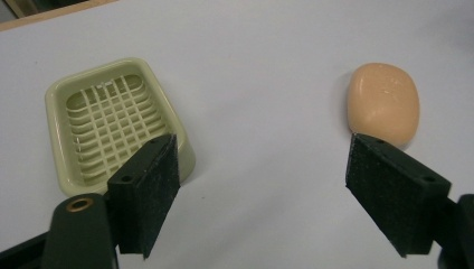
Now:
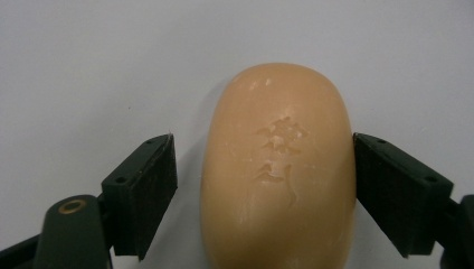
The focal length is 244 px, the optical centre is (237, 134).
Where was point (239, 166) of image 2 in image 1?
[369, 89]
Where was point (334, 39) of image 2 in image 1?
[403, 66]
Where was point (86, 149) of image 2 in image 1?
[281, 85]
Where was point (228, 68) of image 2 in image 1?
[349, 68]
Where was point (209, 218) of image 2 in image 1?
[354, 106]
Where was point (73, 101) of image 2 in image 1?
[272, 66]
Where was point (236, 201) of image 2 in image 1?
[368, 99]
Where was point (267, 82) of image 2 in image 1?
[378, 67]
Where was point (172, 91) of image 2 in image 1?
[322, 71]
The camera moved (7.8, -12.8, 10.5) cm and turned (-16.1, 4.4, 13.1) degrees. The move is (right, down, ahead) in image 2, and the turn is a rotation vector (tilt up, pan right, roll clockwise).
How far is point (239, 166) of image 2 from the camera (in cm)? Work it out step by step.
Same point in image 1: (369, 89)
Lens distortion: small
Without the rotation = (369, 89) rotated by (16.1, -4.4, -13.1) degrees = (337, -14)
Parallax in y = -14 - 166 = -180 px
Pixels from centre = -14 - 134 = -148 px
Depth = (focal length · move down - pixels from centre · move ahead) / parallax = (244 · (-12.8) - (-148) · 10.5) / (-180) = (-3123.2 - (-1554)) / (-180) = -1569.2 / (-180) = 8.7 cm
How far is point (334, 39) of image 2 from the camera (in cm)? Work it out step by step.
Same point in image 1: (403, 66)
Lens distortion: small
Without the rotation = (403, 66) rotated by (16.1, -4.4, -13.1) degrees = (370, -50)
Parallax in y = -50 - 39 = -89 px
Pixels from centre = -50 - 134 = -184 px
Depth = (focal length · move down - pixels from centre · move ahead) / parallax = (244 · (-12.8) - (-184) · 10.5) / (-89) = (-3123.2 - (-1932)) / (-89) = -1191.2 / (-89) = 13.4 cm
